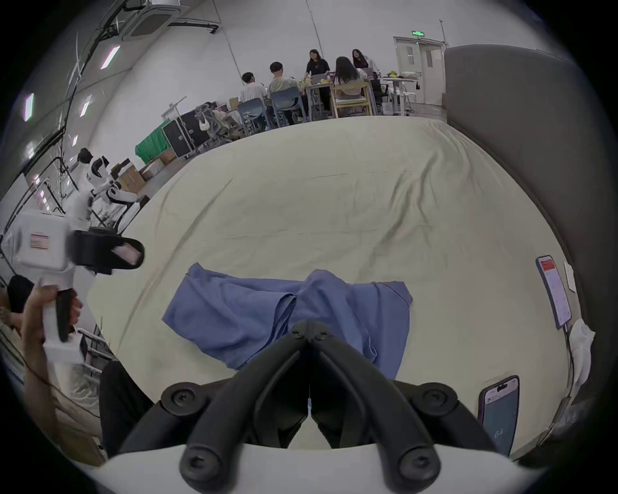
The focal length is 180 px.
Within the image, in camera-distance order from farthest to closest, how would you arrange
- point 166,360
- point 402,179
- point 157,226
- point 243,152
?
point 243,152 > point 157,226 > point 402,179 > point 166,360

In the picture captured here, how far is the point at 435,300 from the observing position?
0.23 m

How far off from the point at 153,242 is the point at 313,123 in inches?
44.12

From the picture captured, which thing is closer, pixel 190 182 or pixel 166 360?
pixel 166 360

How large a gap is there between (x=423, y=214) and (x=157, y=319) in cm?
63.4

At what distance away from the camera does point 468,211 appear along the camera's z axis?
30.7 cm

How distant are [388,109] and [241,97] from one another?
265.6 cm

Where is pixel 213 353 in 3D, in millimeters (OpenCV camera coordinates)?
(-140, 157, 217)

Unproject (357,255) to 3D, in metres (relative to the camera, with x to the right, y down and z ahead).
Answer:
(0.083, 0.014, 0.309)

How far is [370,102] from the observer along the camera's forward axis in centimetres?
212.4

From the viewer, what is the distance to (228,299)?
0.702 feet

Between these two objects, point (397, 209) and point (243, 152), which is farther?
point (243, 152)

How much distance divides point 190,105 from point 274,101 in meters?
5.35

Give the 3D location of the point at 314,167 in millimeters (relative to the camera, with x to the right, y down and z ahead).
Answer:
(20, -258, 554)

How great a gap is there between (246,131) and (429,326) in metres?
4.16

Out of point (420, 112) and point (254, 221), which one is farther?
point (420, 112)

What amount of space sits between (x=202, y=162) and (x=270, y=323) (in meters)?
1.31

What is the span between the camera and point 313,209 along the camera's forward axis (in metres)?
0.41

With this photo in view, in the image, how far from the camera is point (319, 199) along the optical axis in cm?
43.3

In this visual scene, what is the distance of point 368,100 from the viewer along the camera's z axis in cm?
205.8

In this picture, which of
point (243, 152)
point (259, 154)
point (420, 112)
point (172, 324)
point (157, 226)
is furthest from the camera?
point (420, 112)

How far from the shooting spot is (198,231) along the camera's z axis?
18.68 inches

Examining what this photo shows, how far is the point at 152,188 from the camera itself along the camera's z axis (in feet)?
12.56
